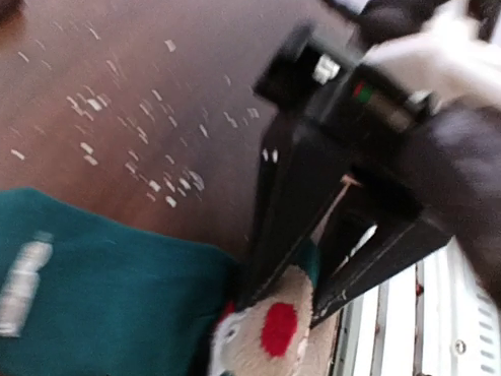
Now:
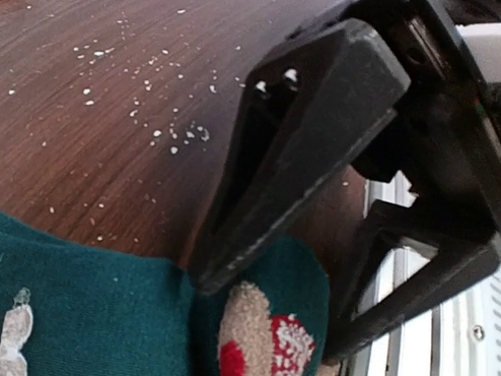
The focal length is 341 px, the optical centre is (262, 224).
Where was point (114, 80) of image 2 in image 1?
[112, 134]
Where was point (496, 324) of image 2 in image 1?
[481, 335]
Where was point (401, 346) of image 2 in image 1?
[382, 362]
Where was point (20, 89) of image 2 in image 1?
[27, 152]
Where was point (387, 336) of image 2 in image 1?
[370, 357]
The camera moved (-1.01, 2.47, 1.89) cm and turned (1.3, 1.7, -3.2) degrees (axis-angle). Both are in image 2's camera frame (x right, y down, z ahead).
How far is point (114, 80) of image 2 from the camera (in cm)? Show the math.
Same point in image 1: (112, 134)
Lens distortion: too large to triangulate
Depth: about 16.5 cm
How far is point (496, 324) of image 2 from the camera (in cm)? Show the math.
Same point in image 1: (481, 335)
Lens distortion: too large to triangulate
Depth: about 18.1 cm
